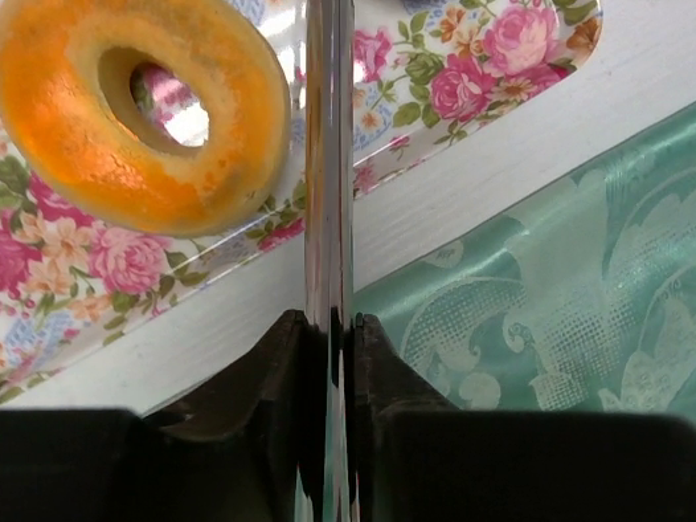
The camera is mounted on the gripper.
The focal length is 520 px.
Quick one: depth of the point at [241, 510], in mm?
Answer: 62
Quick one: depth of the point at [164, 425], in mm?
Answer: 70
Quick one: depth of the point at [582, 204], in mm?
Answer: 216
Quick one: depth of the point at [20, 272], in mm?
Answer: 202
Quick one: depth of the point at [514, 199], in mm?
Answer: 222
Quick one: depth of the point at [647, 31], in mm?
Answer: 216
